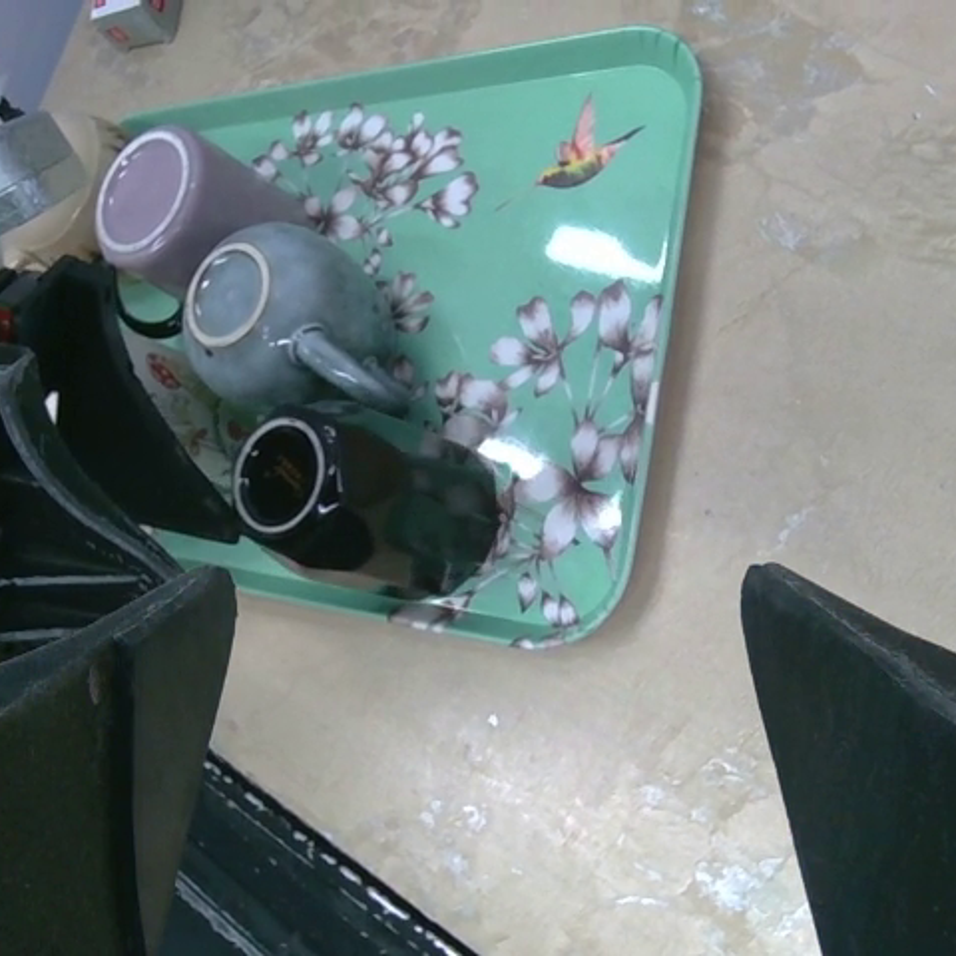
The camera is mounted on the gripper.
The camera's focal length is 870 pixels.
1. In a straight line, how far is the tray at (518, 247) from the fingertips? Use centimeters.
32.9 centimetres.
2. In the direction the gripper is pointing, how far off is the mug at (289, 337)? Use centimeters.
22.6 centimetres.
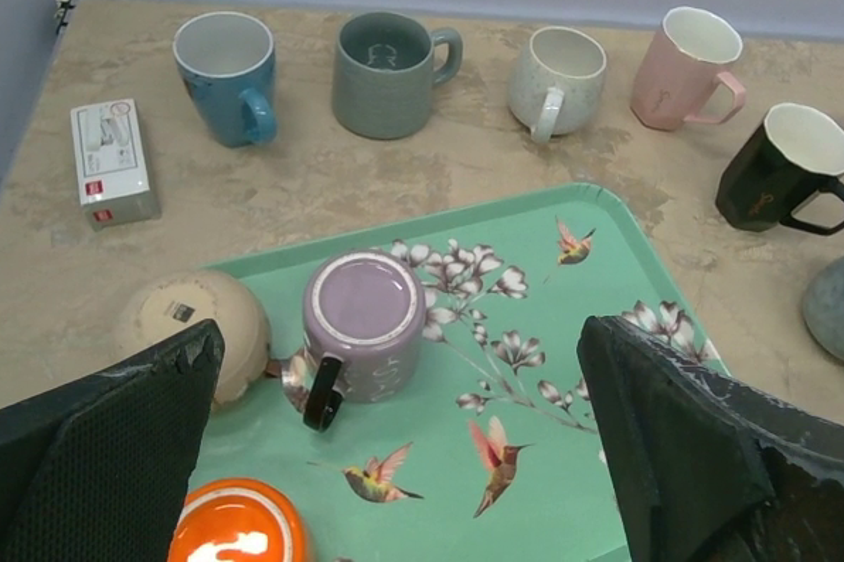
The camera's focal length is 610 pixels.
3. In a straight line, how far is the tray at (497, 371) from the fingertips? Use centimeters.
35.2 centimetres.
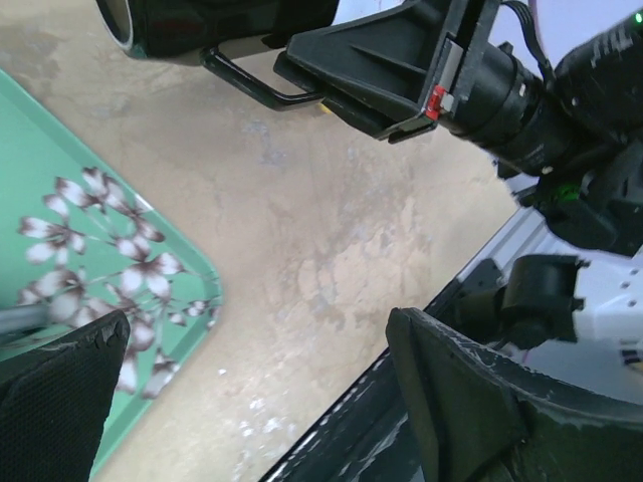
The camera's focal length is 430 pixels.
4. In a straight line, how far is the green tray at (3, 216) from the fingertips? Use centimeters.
28.8 centimetres.
